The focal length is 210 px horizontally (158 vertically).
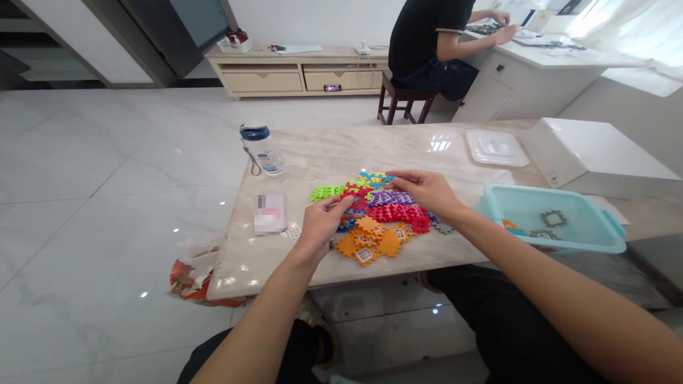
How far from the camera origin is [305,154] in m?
0.726

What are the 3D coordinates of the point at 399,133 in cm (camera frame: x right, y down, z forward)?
(23.3, -31.5, 80.3)

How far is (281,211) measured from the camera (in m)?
0.580

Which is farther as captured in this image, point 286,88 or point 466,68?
point 286,88

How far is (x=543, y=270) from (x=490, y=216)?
0.210 m

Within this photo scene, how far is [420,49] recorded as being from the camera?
0.882 metres

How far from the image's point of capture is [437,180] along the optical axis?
337mm

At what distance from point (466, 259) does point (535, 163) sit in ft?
1.818

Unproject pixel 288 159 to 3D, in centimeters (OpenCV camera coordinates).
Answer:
(-17.3, -14.5, 70.7)

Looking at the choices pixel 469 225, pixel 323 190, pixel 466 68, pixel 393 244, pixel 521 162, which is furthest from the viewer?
pixel 466 68

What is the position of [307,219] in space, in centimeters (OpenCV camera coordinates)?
(-5.5, 5.9, 37.2)

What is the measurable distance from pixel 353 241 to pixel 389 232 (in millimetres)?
92

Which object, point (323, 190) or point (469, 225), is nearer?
point (469, 225)

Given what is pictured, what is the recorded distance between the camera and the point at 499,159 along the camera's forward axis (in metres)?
0.690

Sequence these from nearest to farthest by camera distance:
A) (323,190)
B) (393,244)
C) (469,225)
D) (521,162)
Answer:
(469,225)
(393,244)
(323,190)
(521,162)

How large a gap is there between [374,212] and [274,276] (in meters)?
0.309

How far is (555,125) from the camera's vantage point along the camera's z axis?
0.610 m

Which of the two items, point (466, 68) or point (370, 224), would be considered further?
point (466, 68)

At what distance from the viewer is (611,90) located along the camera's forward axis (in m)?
0.823

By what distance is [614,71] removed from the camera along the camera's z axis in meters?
0.726

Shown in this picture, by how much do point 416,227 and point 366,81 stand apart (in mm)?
1742

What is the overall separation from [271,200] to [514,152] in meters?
0.869

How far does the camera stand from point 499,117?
0.957m
